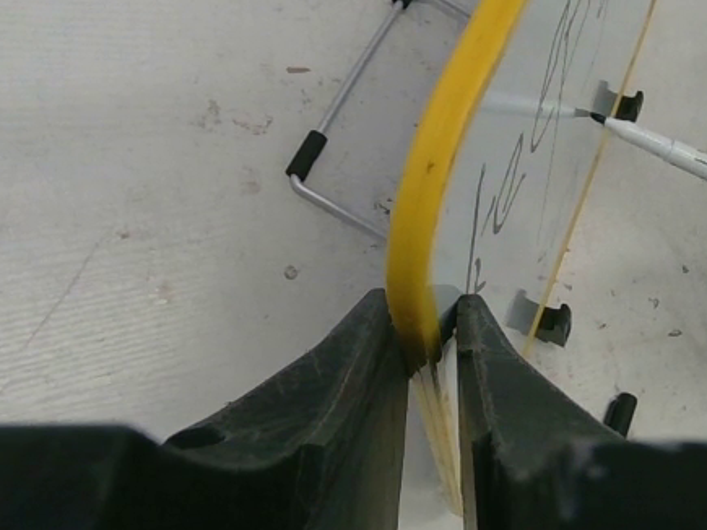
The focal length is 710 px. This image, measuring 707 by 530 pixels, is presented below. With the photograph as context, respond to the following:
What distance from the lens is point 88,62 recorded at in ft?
1.129

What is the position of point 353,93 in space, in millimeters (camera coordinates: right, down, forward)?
(1, -94, 385)

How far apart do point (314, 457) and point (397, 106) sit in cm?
34.3

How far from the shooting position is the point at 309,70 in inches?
14.93

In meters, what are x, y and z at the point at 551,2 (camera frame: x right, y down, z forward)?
(0.037, -0.049, 0.125)

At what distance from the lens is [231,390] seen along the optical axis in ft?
1.091

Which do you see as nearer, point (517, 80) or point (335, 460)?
point (335, 460)

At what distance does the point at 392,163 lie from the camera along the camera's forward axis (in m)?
0.383

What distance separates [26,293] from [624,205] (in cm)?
33.4

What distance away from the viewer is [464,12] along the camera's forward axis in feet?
1.384

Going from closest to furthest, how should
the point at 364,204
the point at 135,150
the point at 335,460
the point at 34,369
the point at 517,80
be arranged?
the point at 335,460 < the point at 517,80 < the point at 34,369 < the point at 135,150 < the point at 364,204

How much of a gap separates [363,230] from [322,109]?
68mm

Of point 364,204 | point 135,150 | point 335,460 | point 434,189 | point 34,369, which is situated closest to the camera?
point 335,460

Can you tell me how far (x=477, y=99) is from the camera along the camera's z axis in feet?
0.325

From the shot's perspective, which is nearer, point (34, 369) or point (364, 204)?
point (34, 369)

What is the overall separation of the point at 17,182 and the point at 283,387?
271 mm

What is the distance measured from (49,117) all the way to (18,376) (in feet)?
0.374

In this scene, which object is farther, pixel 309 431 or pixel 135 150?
pixel 135 150

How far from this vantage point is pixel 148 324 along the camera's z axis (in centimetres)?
32.7

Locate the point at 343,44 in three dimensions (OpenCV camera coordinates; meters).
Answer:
(-0.005, -0.123, 0.390)

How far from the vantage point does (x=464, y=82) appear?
0.099m

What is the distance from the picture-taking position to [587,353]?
398mm

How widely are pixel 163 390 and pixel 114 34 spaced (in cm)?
17.1
